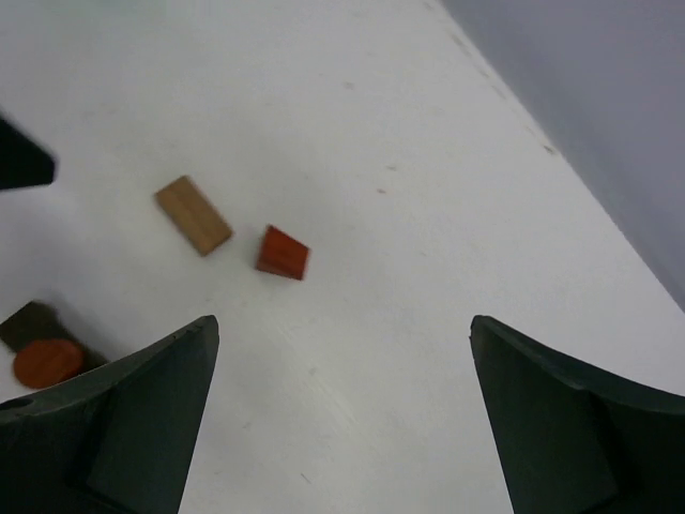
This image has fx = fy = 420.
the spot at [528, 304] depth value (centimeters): 42
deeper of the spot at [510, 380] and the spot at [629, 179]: spot at [629, 179]
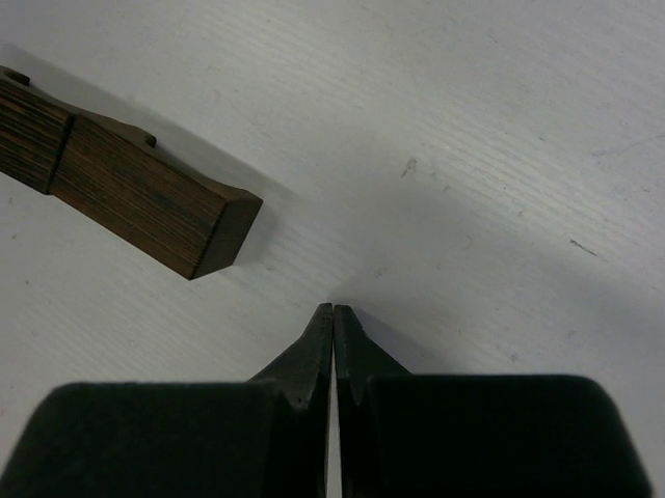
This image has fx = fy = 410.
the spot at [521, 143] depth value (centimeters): 13
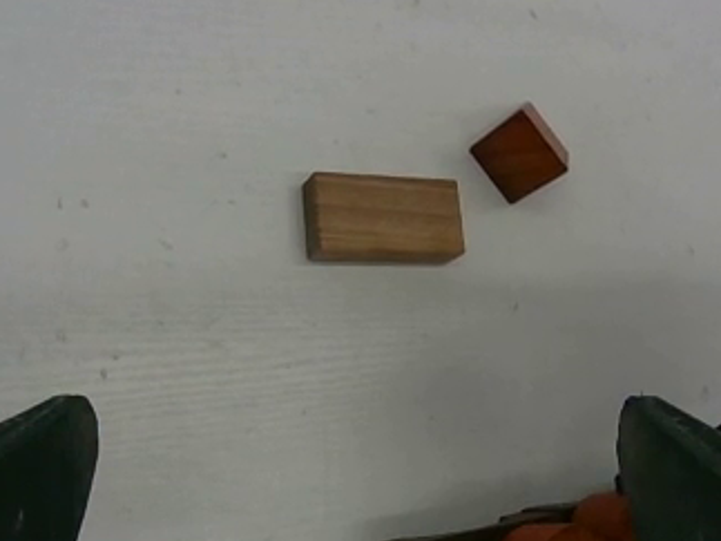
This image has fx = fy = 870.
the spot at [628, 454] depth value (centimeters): 14
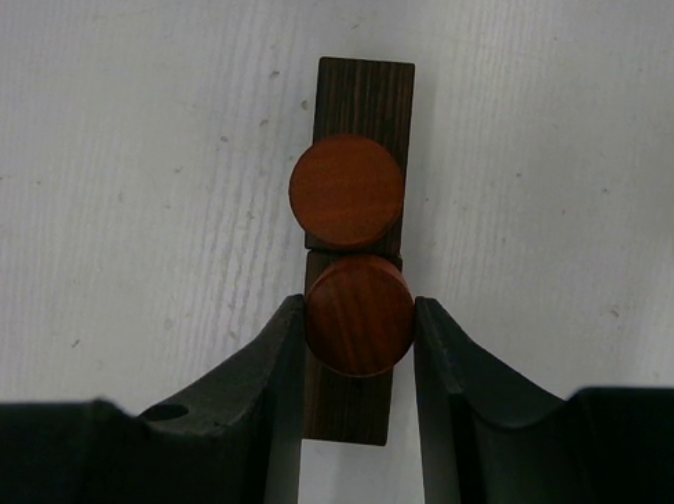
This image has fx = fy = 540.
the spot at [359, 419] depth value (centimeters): 17
